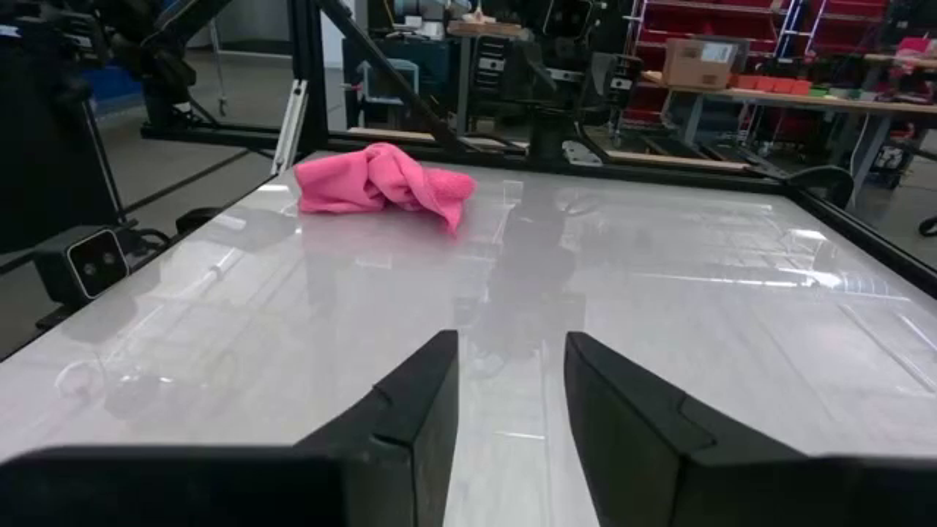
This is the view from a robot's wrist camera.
So if I just push forward from here, do I pass within 4 centimeters of the towel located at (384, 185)? (yes/no)
No

Robot, how far forward along the tool axis is the towel from your fingertips? Measure in cm.
39.9 centimeters

